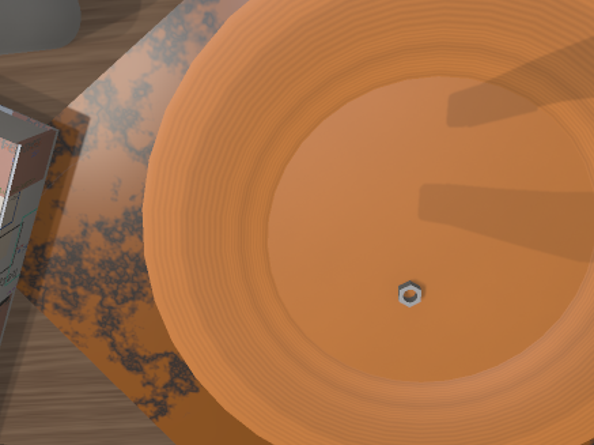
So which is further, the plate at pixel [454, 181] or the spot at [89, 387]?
spot at [89, 387]
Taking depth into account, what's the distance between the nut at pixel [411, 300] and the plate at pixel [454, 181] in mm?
56
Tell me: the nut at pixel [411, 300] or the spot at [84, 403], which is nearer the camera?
nut at pixel [411, 300]
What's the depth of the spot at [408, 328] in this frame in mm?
271
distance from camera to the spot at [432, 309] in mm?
267
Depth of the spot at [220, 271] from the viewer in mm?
261
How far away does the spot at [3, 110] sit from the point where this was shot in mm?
254
